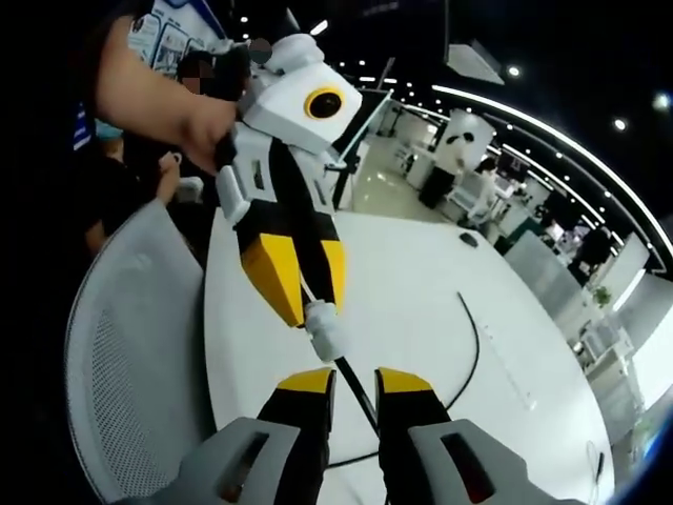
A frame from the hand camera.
The spot at column 498, row 163 — depth?
(a) 96 centimetres
(b) 58 centimetres
(c) 266 centimetres
(d) 160 centimetres
Answer: (c) 266 centimetres
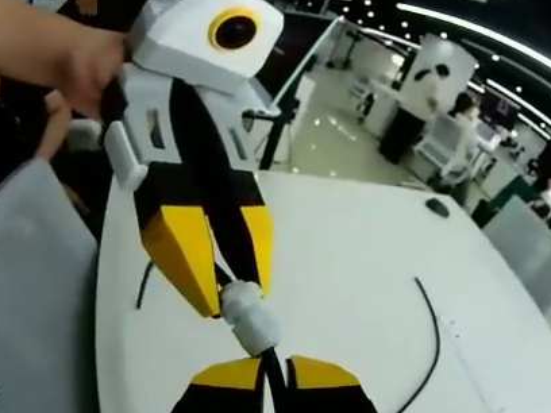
The spot at column 289, row 165 — depth?
(a) 252 centimetres
(b) 431 centimetres
Answer: (a) 252 centimetres
